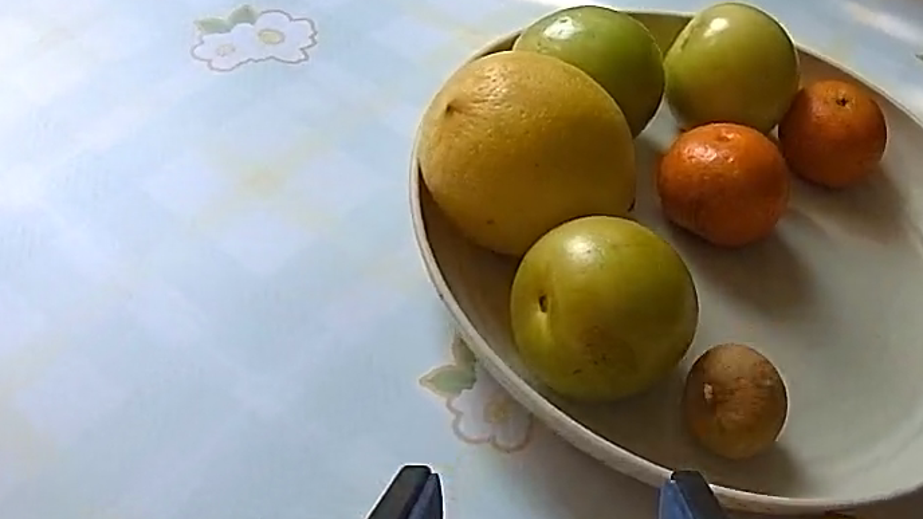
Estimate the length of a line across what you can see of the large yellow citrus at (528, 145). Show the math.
Actual size ~ 5.6 cm
Edge pixels: (426, 185), (620, 110)
Size in the image = sqrt((620 - 426)**2 + (185 - 110)**2) = 208 px
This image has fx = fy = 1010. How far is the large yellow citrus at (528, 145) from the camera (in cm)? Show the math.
Distance from the camera = focal length * actual size / size in the image = 1010 * 5.6 / 208 = 27.2 cm
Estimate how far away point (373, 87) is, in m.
0.339
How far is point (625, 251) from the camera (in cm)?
24.2
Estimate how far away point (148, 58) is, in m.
0.327
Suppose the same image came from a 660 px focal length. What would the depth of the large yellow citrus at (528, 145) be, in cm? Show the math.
Distance from the camera = focal length * actual size / size in the image = 660 * 5.6 / 208 = 17.8 cm
